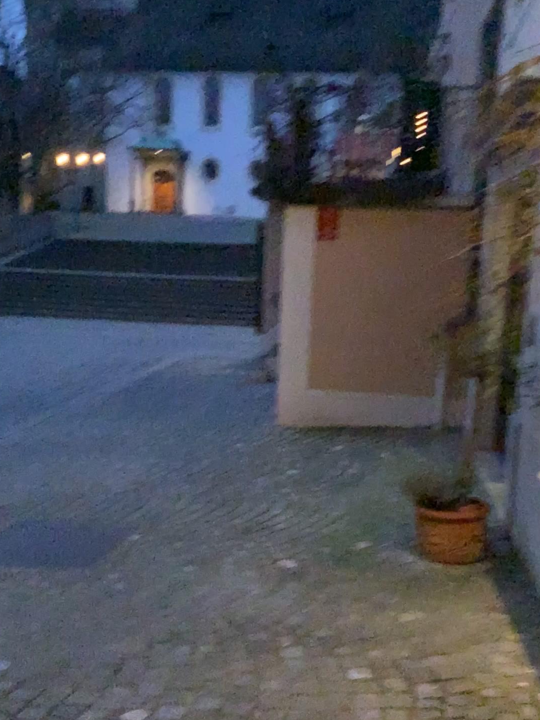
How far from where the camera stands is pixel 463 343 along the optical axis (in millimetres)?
4075

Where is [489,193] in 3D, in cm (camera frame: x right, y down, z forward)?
(90, -69, 337)

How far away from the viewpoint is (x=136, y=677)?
2.88m

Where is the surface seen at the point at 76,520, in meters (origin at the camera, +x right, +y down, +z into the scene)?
(-1.19, 0.99, 4.83)

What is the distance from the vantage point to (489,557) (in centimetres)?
415

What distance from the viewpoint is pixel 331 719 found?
8.39ft

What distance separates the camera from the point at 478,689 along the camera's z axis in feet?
9.03

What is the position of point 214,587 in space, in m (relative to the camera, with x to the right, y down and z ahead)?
(-0.26, 1.09, 3.78)

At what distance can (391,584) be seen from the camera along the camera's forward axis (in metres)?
3.82

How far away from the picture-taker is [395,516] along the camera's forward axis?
4802mm

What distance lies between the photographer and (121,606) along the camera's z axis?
3.58 meters

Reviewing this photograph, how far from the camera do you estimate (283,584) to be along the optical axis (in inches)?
150
